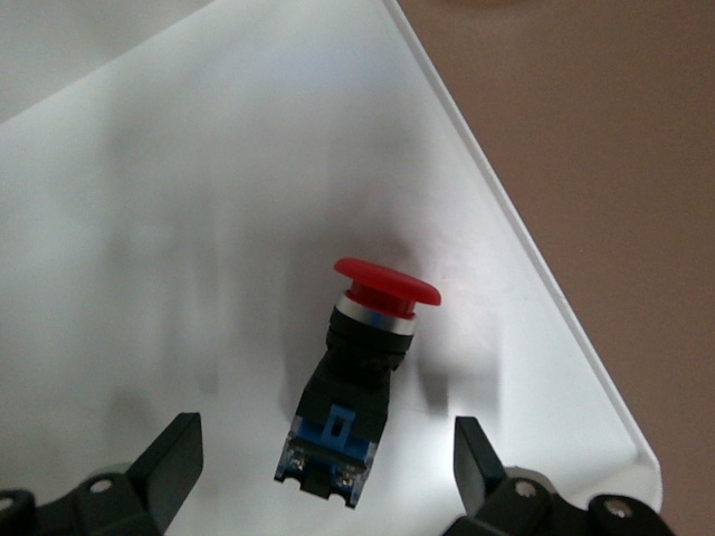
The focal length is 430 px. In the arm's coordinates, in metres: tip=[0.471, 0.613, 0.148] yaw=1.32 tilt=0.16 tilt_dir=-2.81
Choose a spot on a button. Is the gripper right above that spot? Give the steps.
Button: pixel (364, 373)
Spot straight below the gripper: (331, 427)
Gap right in the picture ≈ 0.014 m
Gap up in the picture ≈ 0.025 m
Picture right, in the arm's axes = (cos(yaw), sin(yaw)) = (cos(1.32), sin(1.32)) = (0.248, 0.969)
Picture up, in the arm's axes = (-sin(yaw), cos(yaw)) = (-0.969, 0.248)
Move = gap right · picture right + gap up · picture up = 0.014 · (0.248, 0.969) + 0.025 · (-0.969, 0.248) = (-0.021, 0.020) m
New position = tip + move = (0.471, 0.613) + (-0.021, 0.020) = (0.450, 0.633) m
Length of the move = √((-0.021)² + 0.020²) = 0.029 m
Lined up (within 0.02 m)? 0.029 ≥ 0.02, so no
